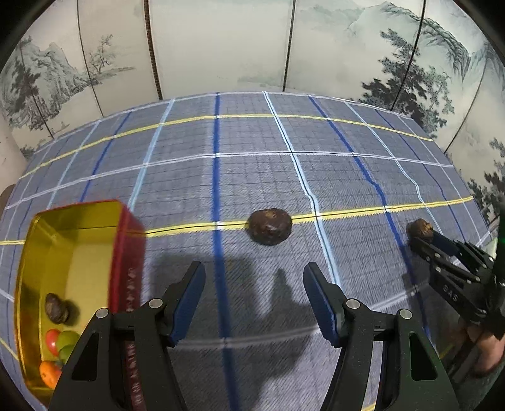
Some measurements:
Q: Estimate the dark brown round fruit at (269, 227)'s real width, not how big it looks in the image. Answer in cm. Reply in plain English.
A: Roughly 4.0 cm.
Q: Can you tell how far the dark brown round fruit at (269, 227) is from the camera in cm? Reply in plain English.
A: Its depth is about 15.9 cm.
